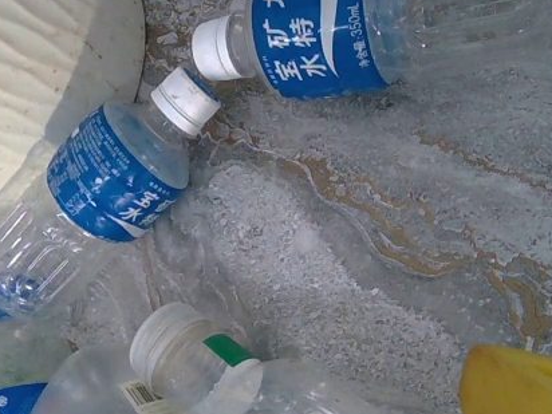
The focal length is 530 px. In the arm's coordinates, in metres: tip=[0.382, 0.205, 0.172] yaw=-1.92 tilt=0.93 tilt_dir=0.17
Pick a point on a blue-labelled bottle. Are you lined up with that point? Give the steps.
Blue-labelled bottle: pixel (115, 176)
Going straight down, the gripper lands at: (415, 360)
Offset right in the image ≈ -0.110 m
Offset up in the image ≈ 0.086 m
Image right, in the arm's axes = (cos(yaw), sin(yaw)) = (cos(-1.92), sin(-1.92)) = (-0.342, -0.940)
Image up, in the arm's axes = (-sin(yaw), cos(yaw)) = (0.940, -0.342)
Move = offset right × image right + offset up × image up = -0.110 × (-0.342, -0.940) + 0.086 × (0.940, -0.342) = (0.118, 0.074) m
Goal = tip + move = (0.382, 0.205) + (0.118, 0.074) = (0.500, 0.279) m
Length of the move = √(0.118² + 0.074²) = 0.139 m
Lined up (within 0.02 m)? 0.139 ≥ 0.02, so no
